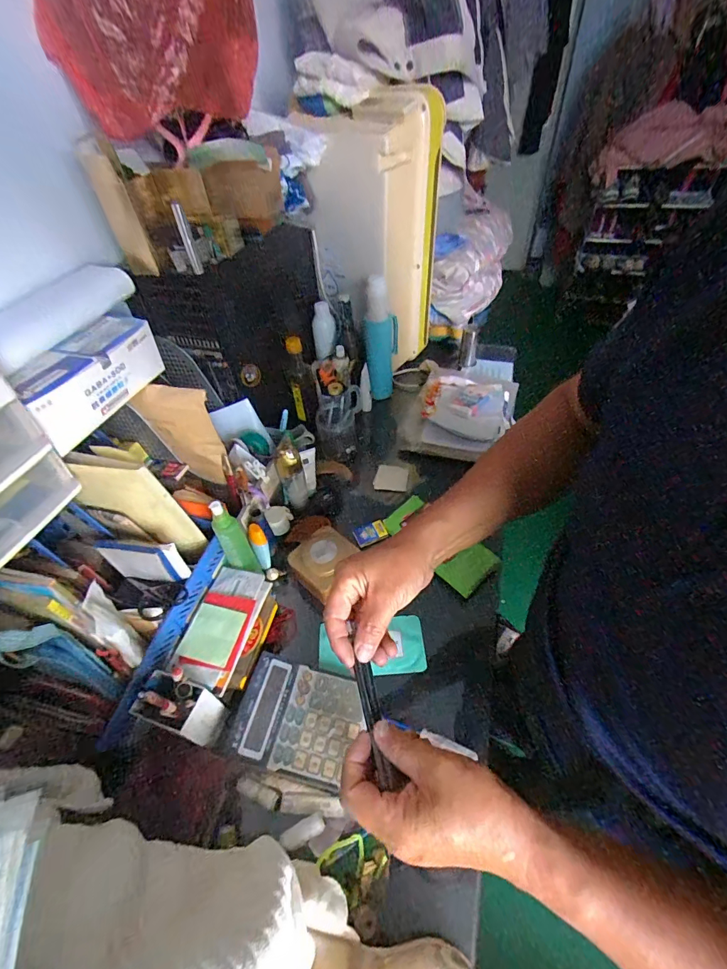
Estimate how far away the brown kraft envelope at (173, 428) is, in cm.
65.9
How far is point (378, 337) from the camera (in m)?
0.92
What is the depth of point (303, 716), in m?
0.53
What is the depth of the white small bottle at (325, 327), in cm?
96.2
